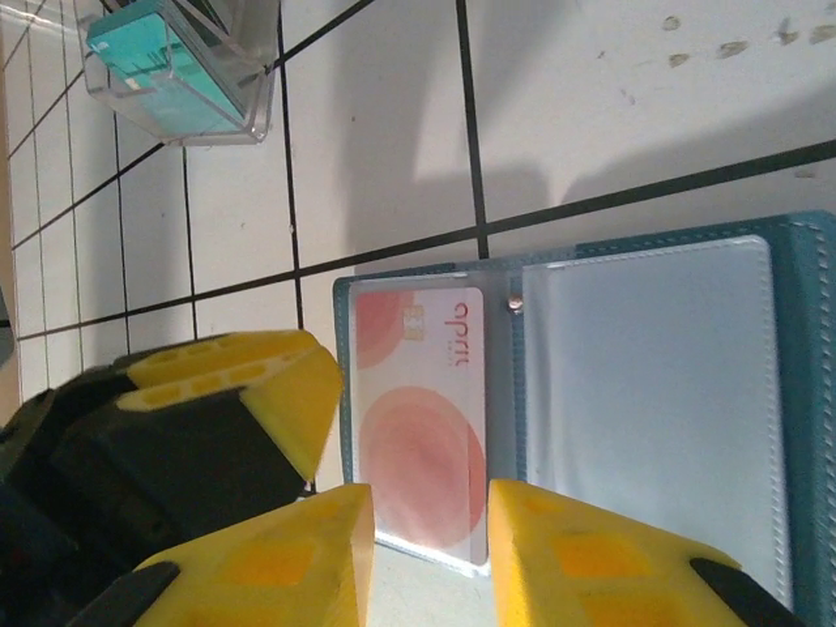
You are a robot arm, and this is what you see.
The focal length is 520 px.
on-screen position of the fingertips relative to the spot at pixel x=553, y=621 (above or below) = Above
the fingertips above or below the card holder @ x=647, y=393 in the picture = Below
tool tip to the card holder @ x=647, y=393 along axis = 1.8 inches
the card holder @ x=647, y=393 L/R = Right
